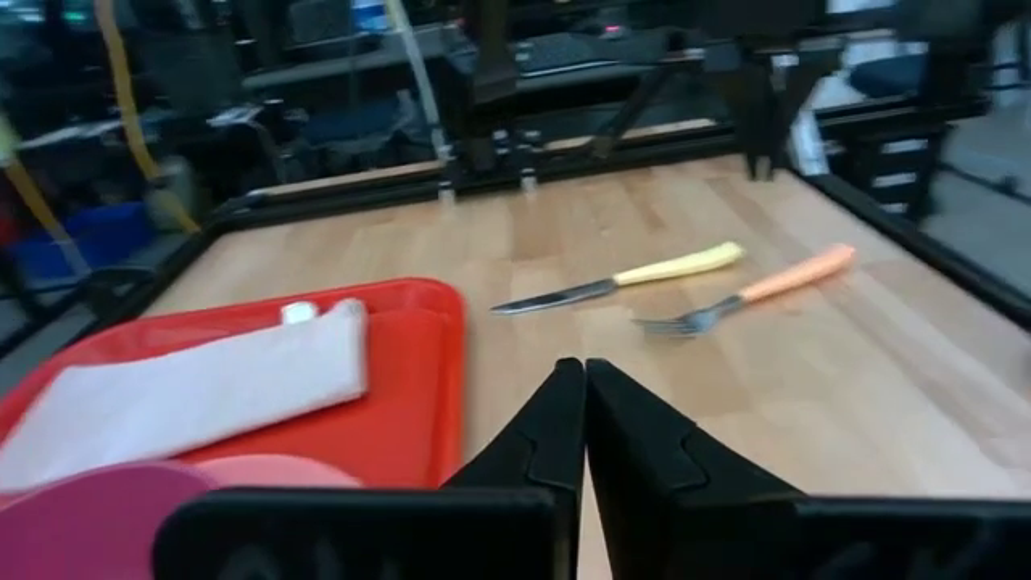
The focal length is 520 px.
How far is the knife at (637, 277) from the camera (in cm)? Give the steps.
Real span ≈ 20.4 cm
Opposite edges: (511, 313), (742, 249)
Span in the image = √((742 - 511)² + (313 - 249)²) = 240 px
Depth = focal length × real span / span in the image = 520 × 20.4 / 240 = 44.2 cm
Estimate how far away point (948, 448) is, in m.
0.268
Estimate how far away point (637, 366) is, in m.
0.355
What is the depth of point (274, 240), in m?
0.637
